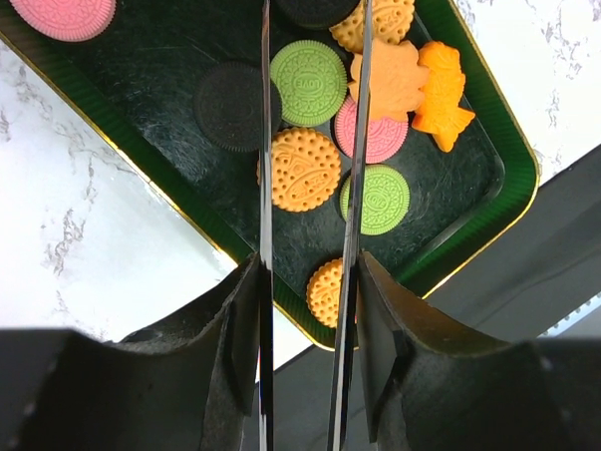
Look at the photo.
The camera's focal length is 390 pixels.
Question: After spinning the image a half circle, would the tray near (131, 79) lie left or right of centre?
Answer: Right

Question: To slip past the tray near (131, 79) without contact, should the gripper travel along the left or right part of the frame?
Answer: Right

